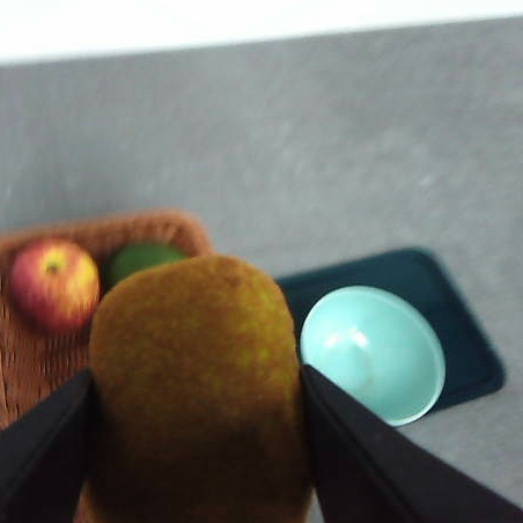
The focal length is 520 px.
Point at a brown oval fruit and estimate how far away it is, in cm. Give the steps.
Location: (198, 449)
Edge pixels: (98, 394), (300, 394)
Span in the image = 300 - 98 = 202 px
True span ≈ 4.2 cm
Depth = focal length * true span / span in the image = 520 * 4.2 / 202 = 10.8 cm
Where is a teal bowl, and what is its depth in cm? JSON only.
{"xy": [366, 337], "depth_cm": 50.8}
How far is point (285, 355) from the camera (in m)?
0.113
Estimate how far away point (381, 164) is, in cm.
63.7
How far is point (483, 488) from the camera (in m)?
0.074
